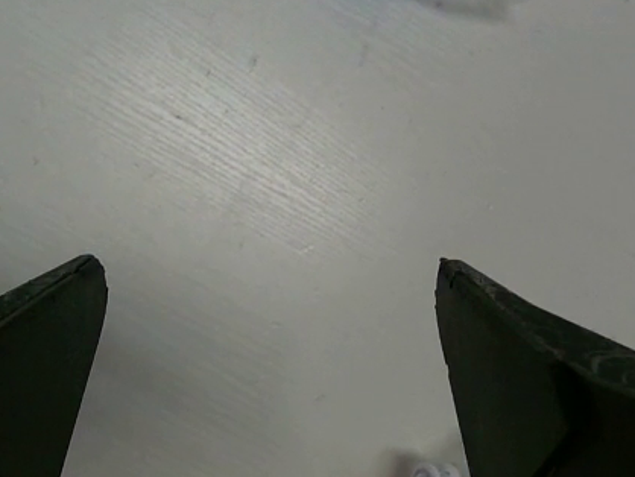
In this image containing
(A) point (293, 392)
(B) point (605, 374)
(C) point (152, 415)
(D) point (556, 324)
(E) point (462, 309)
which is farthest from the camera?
(A) point (293, 392)

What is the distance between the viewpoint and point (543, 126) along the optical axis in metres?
0.377

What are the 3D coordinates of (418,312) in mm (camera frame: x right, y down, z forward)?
(59, 43, 356)

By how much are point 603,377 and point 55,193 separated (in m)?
0.275

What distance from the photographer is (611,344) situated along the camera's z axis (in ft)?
0.301

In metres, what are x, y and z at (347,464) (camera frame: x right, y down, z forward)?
(0.016, 0.127, 0.346)

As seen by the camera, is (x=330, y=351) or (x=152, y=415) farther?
(x=330, y=351)

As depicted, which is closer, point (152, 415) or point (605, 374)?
point (605, 374)

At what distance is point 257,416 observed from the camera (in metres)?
0.329

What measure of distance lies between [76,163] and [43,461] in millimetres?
209

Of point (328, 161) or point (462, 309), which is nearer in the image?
point (462, 309)

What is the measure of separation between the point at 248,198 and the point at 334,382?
11.4 centimetres

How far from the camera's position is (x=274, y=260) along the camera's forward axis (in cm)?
32.8

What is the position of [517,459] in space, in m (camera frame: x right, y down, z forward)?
(0.032, 0.035, 0.099)

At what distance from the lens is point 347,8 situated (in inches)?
13.17

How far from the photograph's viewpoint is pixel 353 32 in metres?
0.336

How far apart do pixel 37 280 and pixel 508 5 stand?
13.28 inches

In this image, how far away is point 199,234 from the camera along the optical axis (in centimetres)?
31.5

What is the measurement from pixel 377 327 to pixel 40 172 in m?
0.200

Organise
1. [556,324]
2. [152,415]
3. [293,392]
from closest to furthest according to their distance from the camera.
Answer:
[556,324], [152,415], [293,392]

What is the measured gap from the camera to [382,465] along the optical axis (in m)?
0.352

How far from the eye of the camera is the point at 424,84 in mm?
351

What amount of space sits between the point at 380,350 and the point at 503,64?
7.45 inches
